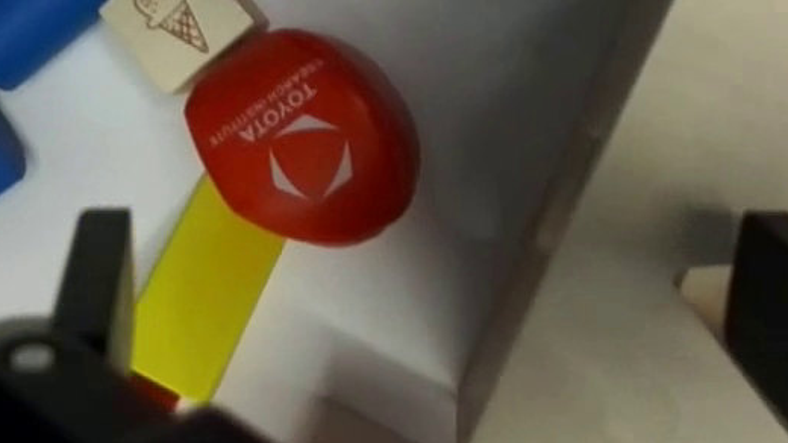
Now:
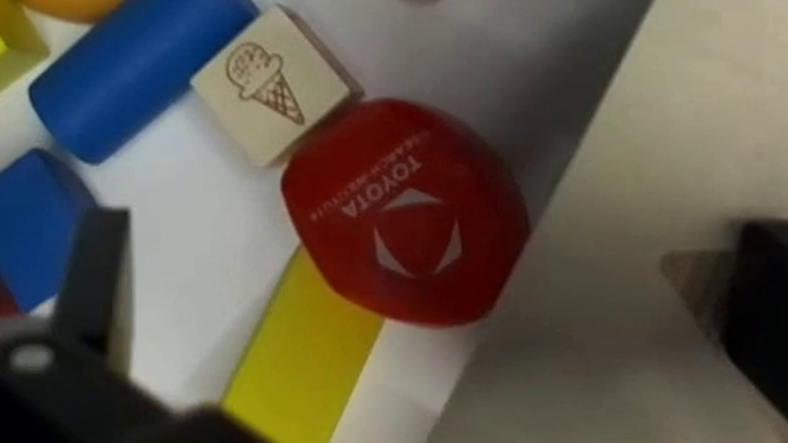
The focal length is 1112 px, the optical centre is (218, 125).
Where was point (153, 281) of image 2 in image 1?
[66, 203]
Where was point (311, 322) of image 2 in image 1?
[215, 243]
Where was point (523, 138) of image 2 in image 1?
[418, 69]
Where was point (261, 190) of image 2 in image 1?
[166, 116]
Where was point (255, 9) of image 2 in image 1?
out of view
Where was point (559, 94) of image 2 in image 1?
[453, 27]
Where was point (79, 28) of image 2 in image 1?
out of view
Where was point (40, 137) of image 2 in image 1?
out of view
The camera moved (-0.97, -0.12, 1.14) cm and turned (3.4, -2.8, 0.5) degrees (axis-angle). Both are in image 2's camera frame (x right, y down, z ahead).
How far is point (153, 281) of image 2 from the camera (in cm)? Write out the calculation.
Match in image 1: (66, 203)
Lens distortion: small
Without the rotation = (66, 203) rotated by (-3.4, 2.8, -0.5) degrees = (121, 270)
Parallax in x = 121 − 153 = -32 px
Pixels from centre = 121 − 218 = -97 px
Depth = (focal length × move right − pixels from centre × move ahead) ÷ parallax = (1112 × (-0.97) − (-97) × 1.14) ÷ (-32) = (-1078.64 − (-110.58)) ÷ (-32) = -968.06 ÷ (-32) = 30.3 cm
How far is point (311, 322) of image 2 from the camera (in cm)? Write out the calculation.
Match in image 1: (215, 243)
Lens distortion: small
Without the rotation = (215, 243) rotated by (-3.4, 2.8, -0.5) degrees = (271, 310)
Parallax in x = 271 − 311 = -40 px
Pixels from centre = 271 − 218 = 53 px
Depth = (focal length × move right − pixels from centre × move ahead) ÷ parallax = (1112 × (-0.97) − 53 × 1.14) ÷ (-40) = (-1078.64 − 60.42) ÷ (-40) = -1139.06 ÷ (-40) = 28.5 cm
